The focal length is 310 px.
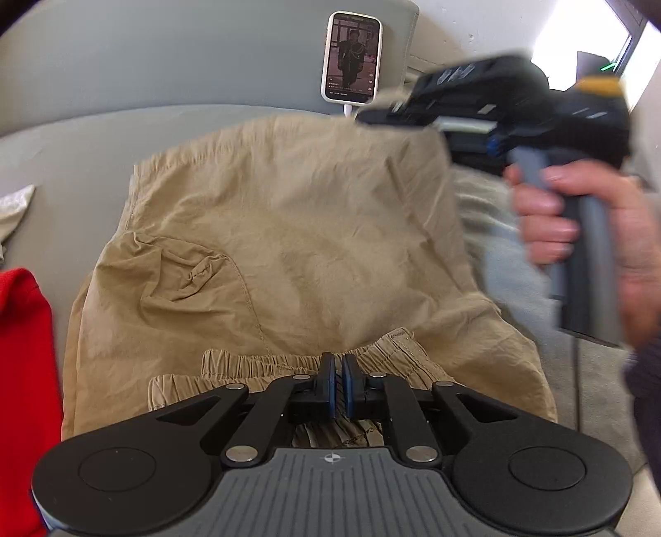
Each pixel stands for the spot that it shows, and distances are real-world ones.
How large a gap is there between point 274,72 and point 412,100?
1.043ft

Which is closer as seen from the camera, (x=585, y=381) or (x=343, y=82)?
(x=585, y=381)

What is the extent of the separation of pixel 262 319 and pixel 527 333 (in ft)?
0.661

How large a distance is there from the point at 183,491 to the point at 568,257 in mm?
189

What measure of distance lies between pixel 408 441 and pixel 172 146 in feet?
1.152

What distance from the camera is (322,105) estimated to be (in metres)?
0.406

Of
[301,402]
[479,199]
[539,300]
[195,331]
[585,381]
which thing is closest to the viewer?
[301,402]

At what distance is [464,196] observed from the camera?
0.967ft

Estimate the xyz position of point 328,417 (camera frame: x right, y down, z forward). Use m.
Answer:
(-0.002, 0.041, 0.095)

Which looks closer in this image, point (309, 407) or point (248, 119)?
point (309, 407)

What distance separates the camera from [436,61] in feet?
1.660

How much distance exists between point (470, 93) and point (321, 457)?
182 mm

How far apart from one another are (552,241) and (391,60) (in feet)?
1.393

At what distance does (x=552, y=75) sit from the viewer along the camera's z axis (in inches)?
23.07

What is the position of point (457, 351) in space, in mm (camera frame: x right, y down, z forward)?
(72, 35, 167)

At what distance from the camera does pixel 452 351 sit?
6.61 inches

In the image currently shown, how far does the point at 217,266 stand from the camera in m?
0.183

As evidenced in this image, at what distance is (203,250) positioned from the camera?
0.608 ft

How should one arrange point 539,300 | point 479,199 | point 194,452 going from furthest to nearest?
1. point 479,199
2. point 539,300
3. point 194,452

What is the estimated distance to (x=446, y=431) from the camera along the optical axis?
0.249ft

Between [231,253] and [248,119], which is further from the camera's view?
[248,119]

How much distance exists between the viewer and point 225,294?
17.5cm

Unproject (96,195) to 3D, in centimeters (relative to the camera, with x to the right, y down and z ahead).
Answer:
(-22.5, -9.0, 21.6)
